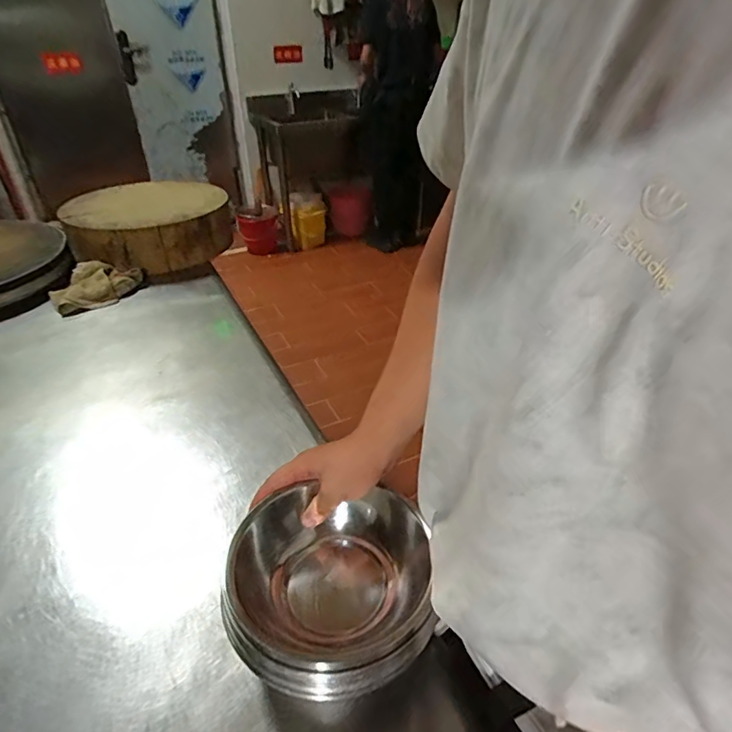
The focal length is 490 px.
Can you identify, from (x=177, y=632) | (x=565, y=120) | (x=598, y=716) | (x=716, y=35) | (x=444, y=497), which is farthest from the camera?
(x=177, y=632)

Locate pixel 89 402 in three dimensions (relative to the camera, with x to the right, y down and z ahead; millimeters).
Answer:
(-444, 59, 782)

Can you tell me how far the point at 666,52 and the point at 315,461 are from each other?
41.9 centimetres

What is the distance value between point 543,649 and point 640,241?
0.750 ft

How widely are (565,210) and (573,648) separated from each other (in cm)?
23.1

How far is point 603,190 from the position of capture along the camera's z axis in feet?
0.574

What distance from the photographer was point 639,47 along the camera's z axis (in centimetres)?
16.0

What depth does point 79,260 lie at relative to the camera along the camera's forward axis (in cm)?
114.8

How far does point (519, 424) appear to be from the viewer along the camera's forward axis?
22.3 cm

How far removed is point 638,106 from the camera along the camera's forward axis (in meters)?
0.162

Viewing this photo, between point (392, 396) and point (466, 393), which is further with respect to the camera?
point (392, 396)

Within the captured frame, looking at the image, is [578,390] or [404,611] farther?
[404,611]

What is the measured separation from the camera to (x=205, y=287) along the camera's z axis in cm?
112.7

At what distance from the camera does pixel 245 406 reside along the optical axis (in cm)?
76.2

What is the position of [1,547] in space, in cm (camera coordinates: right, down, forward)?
(-42.8, 21.3, 57.1)

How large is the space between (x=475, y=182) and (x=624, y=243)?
94mm

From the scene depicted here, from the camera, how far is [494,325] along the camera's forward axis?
0.824ft

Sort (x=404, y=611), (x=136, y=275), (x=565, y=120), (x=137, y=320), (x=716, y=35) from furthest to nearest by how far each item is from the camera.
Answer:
1. (x=136, y=275)
2. (x=137, y=320)
3. (x=404, y=611)
4. (x=565, y=120)
5. (x=716, y=35)

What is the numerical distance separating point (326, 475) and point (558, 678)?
0.867 ft

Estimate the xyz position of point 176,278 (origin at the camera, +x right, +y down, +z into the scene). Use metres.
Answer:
(-0.471, -0.218, 1.209)

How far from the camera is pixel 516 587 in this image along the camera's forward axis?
0.266 meters

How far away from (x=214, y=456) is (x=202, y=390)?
0.538 ft

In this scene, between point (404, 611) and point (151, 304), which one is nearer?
point (404, 611)
